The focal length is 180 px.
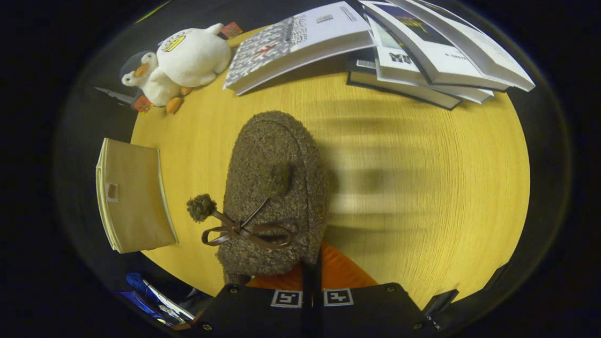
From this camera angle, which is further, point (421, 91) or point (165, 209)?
point (165, 209)

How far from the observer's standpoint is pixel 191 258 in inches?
11.54

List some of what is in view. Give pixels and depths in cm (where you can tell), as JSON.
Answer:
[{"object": "small pompom", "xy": [201, 207]}, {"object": "shoe", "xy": [275, 189]}, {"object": "white plush duck", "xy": [184, 64]}, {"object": "dark brown ribbon bow", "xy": [245, 231]}, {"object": "yellow wooden desk", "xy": [436, 189], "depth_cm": 17.0}]

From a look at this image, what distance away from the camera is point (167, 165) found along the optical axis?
0.331 meters

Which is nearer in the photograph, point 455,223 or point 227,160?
point 455,223

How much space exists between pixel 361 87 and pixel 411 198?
7.27 inches

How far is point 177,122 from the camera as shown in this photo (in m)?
0.337

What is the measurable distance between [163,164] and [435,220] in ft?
1.782

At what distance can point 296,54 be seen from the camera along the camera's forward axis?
17.7cm

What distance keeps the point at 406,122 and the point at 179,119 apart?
1.507 feet

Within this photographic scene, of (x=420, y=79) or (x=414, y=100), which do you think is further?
(x=414, y=100)

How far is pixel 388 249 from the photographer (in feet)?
0.589

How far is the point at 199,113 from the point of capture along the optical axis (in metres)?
0.314

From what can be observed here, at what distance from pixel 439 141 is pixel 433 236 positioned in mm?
143

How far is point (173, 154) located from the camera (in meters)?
0.326

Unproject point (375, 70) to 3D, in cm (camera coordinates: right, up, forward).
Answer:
(8.8, 13.9, 16.9)

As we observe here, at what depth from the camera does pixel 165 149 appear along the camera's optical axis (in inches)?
13.44

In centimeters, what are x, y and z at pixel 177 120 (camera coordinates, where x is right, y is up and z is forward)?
(-30.1, 13.7, 33.8)
